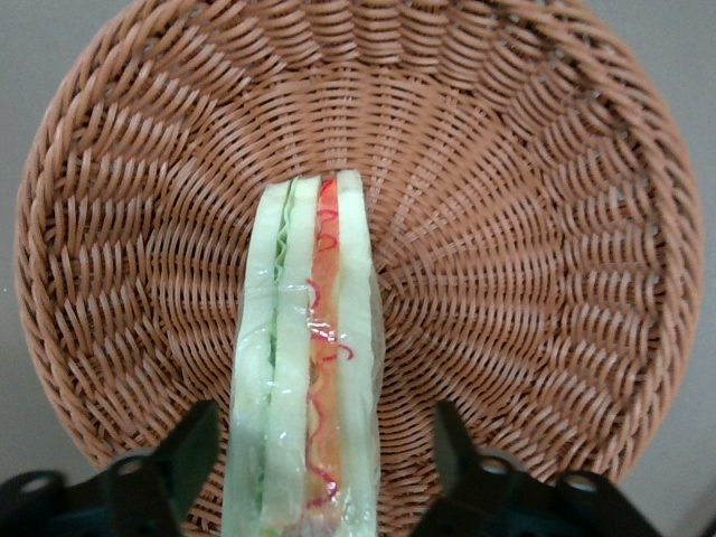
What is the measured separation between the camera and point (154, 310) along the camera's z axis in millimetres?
234

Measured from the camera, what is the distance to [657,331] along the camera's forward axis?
0.182 metres

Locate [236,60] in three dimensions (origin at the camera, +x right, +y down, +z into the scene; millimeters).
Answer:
(-56, -96, 194)

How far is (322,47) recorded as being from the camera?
197 millimetres

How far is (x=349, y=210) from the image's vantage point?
7.30 inches

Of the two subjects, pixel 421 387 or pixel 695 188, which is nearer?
pixel 695 188

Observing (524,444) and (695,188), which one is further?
(524,444)

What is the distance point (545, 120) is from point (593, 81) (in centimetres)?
3.1

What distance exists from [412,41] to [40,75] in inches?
7.45

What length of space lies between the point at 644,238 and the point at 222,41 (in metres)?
0.197

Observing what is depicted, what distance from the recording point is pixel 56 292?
19.7cm

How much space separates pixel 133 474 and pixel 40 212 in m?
0.135

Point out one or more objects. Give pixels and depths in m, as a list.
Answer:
- basket [527, 223]: 0.214 m

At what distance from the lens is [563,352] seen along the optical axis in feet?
0.726

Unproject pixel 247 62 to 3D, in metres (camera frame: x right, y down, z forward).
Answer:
(-0.052, -0.097, 0.196)

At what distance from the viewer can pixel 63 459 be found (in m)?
0.266

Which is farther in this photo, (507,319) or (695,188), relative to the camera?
(507,319)

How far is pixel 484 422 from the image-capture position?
0.776 feet
